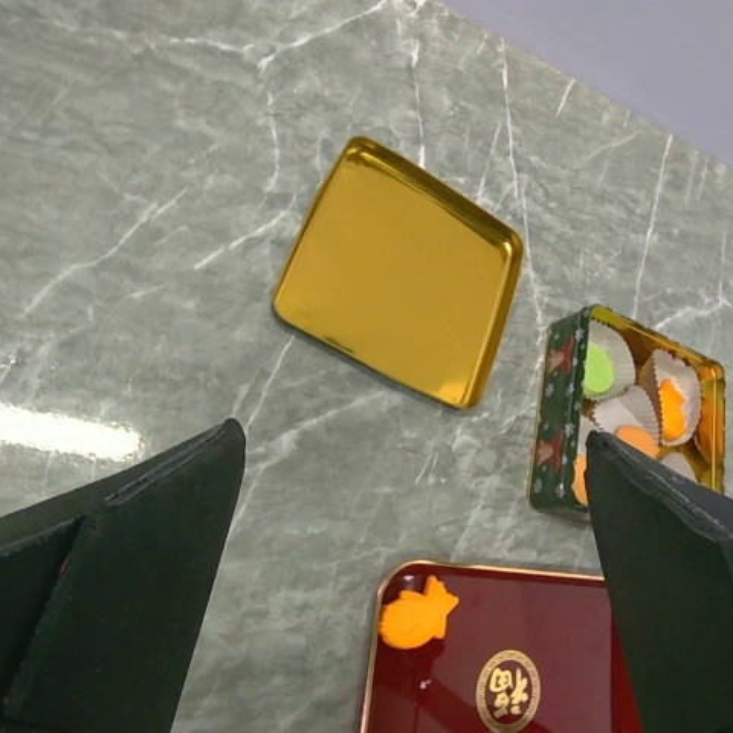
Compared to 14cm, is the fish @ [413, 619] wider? No.
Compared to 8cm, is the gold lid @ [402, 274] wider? Yes.
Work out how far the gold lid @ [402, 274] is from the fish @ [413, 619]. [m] Straight line: 0.253m.
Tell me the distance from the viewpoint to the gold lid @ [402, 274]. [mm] Close to 473mm.
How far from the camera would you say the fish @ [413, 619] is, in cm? It's about 39.2cm away.
